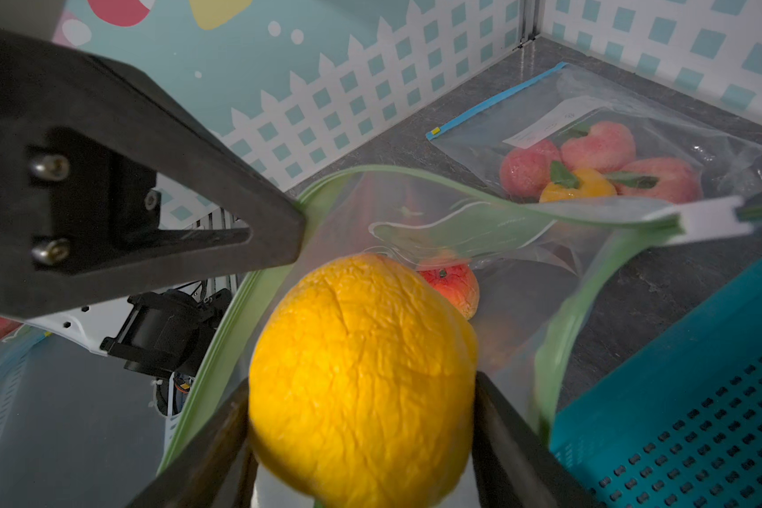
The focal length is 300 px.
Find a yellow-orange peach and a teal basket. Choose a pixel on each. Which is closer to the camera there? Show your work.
Yellow-orange peach: pixel (359, 366), depth ~ 7.2 cm
Teal basket: pixel (704, 391), depth ~ 25.5 cm
Compare the depths: 7.2 < 25.5
Closer: yellow-orange peach
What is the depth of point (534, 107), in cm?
49.3
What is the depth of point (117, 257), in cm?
9.0
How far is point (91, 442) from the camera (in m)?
0.428
